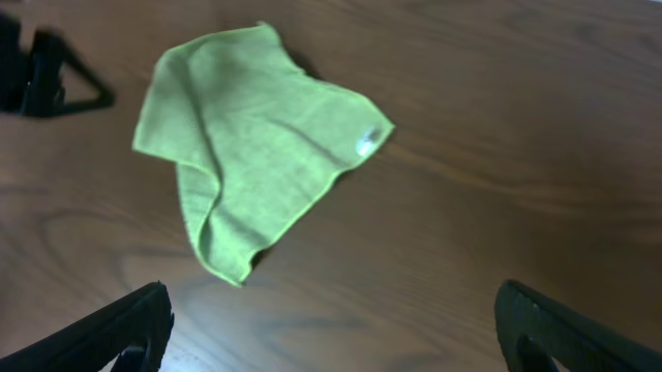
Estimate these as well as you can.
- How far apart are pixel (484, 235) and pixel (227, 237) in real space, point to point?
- 11.2 inches
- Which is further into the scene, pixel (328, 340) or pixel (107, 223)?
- pixel (107, 223)
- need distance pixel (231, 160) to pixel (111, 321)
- 14.0 inches
